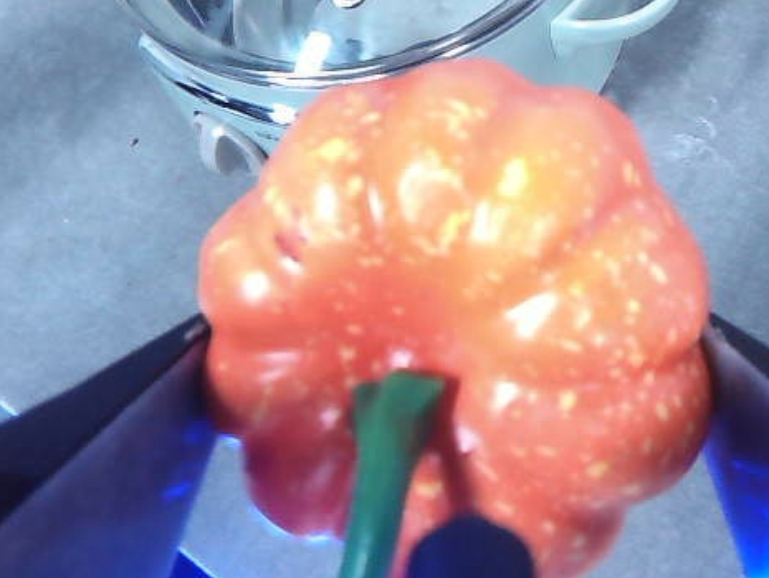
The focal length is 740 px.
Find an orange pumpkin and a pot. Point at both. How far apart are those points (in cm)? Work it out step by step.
Orange pumpkin: at (460, 264), depth ≈ 9.1 cm
Pot: at (579, 33), depth ≈ 30.1 cm
Offset across the image ≈ 8.5 cm
Depth offset = 30.1 - 9.1 = 21.0 cm
Total distance = √(offset across the image² + depth offset²) = √(8.5² + 21.0²) = 22.7 cm
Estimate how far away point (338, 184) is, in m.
0.095
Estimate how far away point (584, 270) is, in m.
0.091
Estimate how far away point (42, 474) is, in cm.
6.6
